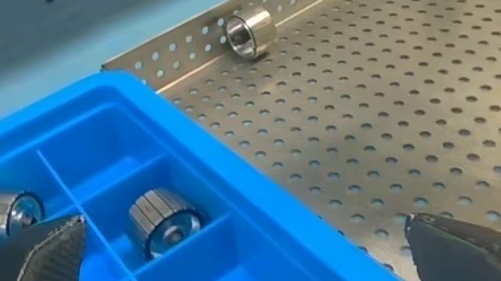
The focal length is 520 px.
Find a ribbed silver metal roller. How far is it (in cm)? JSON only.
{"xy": [162, 217], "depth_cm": 23.3}
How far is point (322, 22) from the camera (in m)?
0.410
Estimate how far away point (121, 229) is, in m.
0.266
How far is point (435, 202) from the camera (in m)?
0.259
